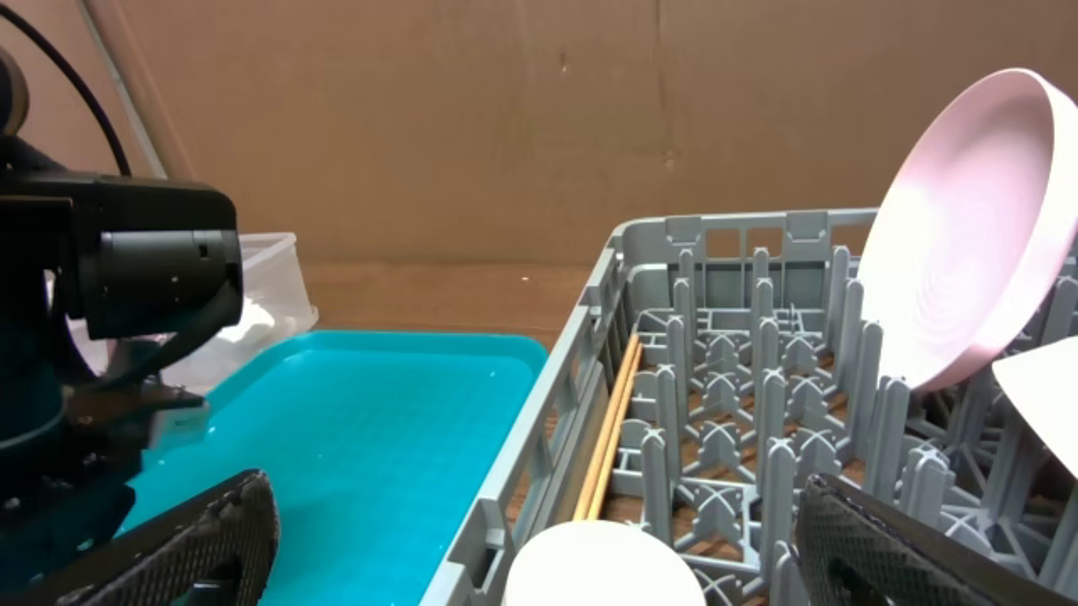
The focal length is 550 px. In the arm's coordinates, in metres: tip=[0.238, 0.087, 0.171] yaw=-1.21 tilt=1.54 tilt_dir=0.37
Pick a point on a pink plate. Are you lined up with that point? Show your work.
Pink plate: pixel (967, 246)
Going straight down, the gripper lands: below the picture
Error right in the picture ≈ 0.233 m
Error up in the picture ≈ 0.219 m
Picture right, in the arm's axes = (cos(yaw), sin(yaw)) = (cos(-1.21), sin(-1.21)) = (0.353, -0.936)
Picture up, in the arm's axes = (-sin(yaw), cos(yaw)) = (0.936, 0.353)
Move = error right · picture right + error up · picture up = 0.233 · (0.353, -0.936) + 0.219 · (0.936, 0.353) = (0.287, -0.141) m
New position = tip + move = (0.238, 0.087) + (0.287, -0.141) = (0.525, -0.054) m
Length of the move = √(0.287² + (-0.141)²) = 0.320 m
Lined up (within 0.02 m)? 0.320 ≥ 0.02, so no
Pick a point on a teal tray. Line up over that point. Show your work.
Teal tray: pixel (368, 414)
Going straight down, the gripper lands: below the picture
Error right in the picture ≈ -0.169 m
Error up in the picture ≈ 0.287 m
Picture right, in the arm's axes = (cos(yaw), sin(yaw)) = (cos(-1.21), sin(-1.21)) = (0.353, -0.936)
Picture up, in the arm's axes = (-sin(yaw), cos(yaw)) = (0.936, 0.353)
Move = error right · picture right + error up · picture up = -0.169 · (0.353, -0.936) + 0.287 · (0.936, 0.353) = (0.209, 0.259) m
New position = tip + move = (0.238, 0.087) + (0.209, 0.259) = (0.447, 0.346) m
Length of the move = √(0.209² + 0.259²) = 0.333 m
Lined up before moving (within 0.02 m)? 0.333 ≥ 0.02, so no
